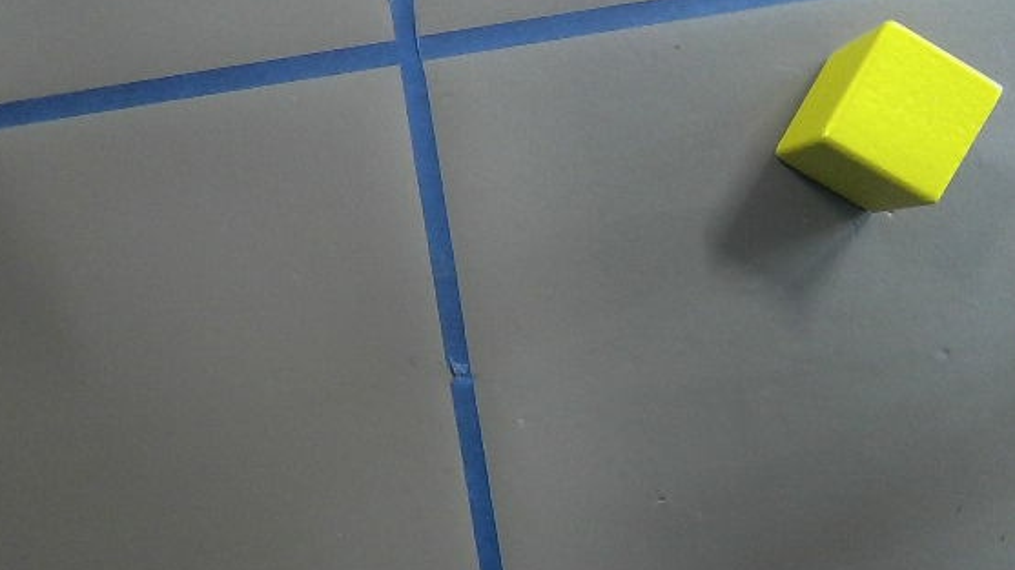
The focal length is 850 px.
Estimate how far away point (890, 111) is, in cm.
30.4
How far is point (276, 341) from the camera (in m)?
0.356
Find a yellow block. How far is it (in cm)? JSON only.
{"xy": [888, 121], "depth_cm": 30.4}
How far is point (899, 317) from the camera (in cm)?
35.9
